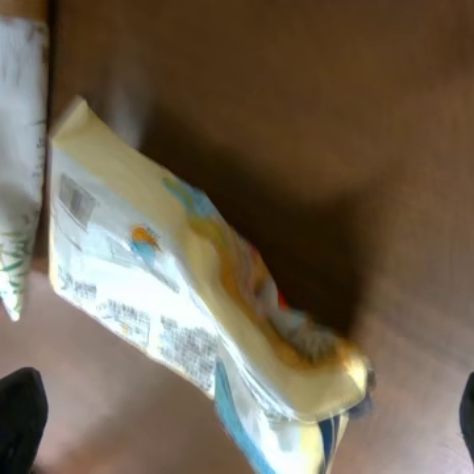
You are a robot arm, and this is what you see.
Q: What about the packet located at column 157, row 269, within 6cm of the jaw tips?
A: no
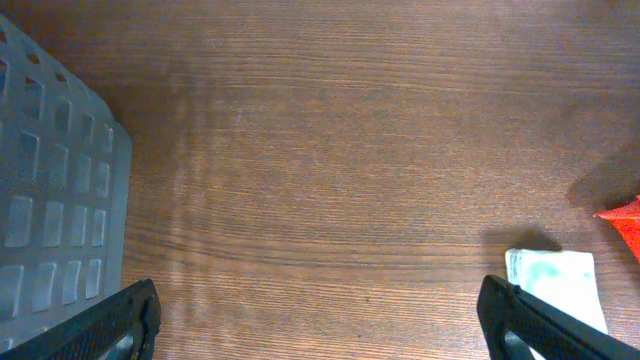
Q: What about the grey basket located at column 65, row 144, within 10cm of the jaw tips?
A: no
